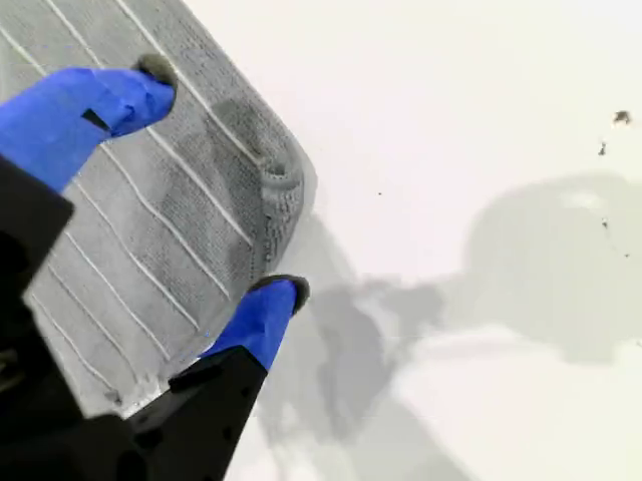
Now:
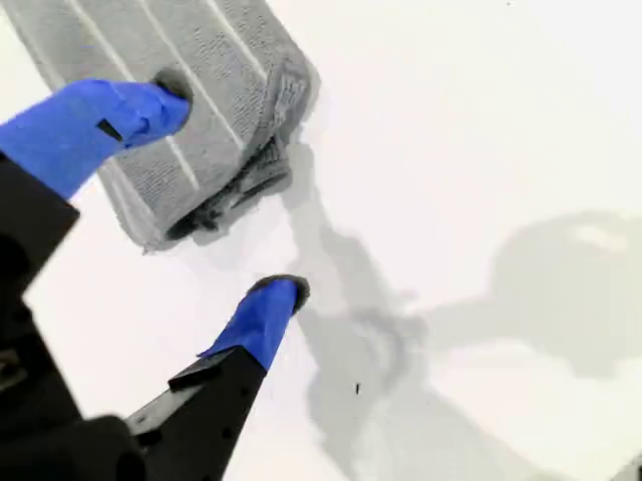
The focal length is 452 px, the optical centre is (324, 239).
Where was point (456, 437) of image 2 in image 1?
out of view
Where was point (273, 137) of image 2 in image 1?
moved
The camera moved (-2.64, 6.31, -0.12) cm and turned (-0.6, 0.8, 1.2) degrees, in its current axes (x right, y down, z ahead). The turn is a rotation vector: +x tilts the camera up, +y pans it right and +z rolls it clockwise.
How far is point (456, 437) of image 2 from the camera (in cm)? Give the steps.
Same point in image 1: out of view, so can't triangulate
Estimated depth ≈ 18.4 cm
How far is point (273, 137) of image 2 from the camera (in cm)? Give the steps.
Same point in image 1: it moved, so can't triangulate
Estimated depth ≈ 17.9 cm
